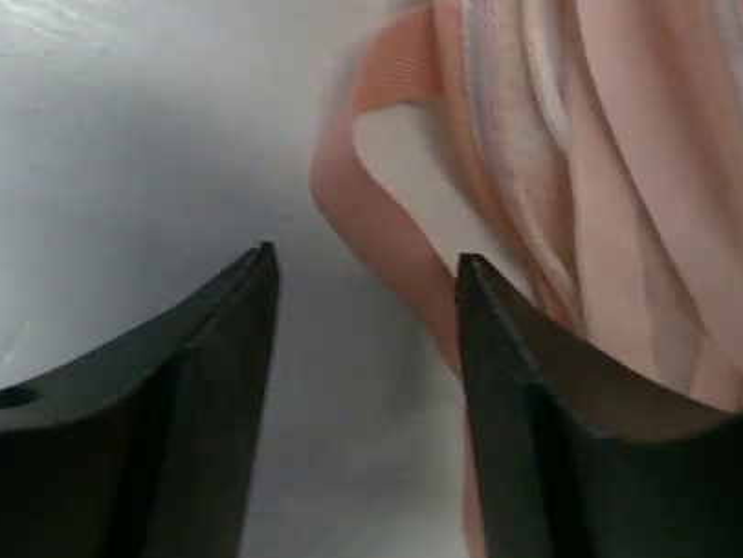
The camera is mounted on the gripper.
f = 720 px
Centering the tool tip on the bag at (x=562, y=114) calls for a sideways translation of 3.8cm to the right.
